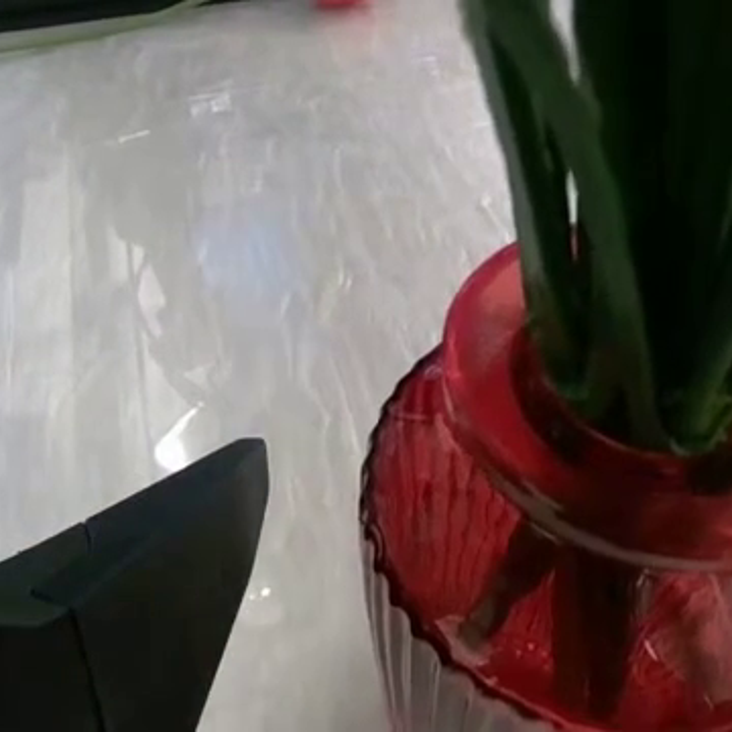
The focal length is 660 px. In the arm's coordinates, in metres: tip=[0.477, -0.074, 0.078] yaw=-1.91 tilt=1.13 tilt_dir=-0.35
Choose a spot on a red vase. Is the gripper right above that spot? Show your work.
Red vase: pixel (627, 539)
Where the gripper would land: (504, 472)
Offset right in the image ≈ 0.006 m
Offset up in the image ≈ -0.033 m
Image right, in the arm's axes = (cos(yaw), sin(yaw)) = (cos(-1.91), sin(-1.91)) = (-0.333, -0.943)
Image up, in the arm's axes = (-sin(yaw), cos(yaw)) = (0.943, -0.333)
Move = offset right × image right + offset up × image up = 0.006 × (-0.333, -0.943) + (-0.033) × (0.943, -0.333) = (-0.033, 0.005) m
Goal = tip + move = (0.477, -0.074) + (-0.033, 0.005) = (0.444, -0.069) m
Length of the move = √((-0.033)² + 0.005²) = 0.033 m
Lined up (within 0.02 m)? 0.033 ≥ 0.02, so no
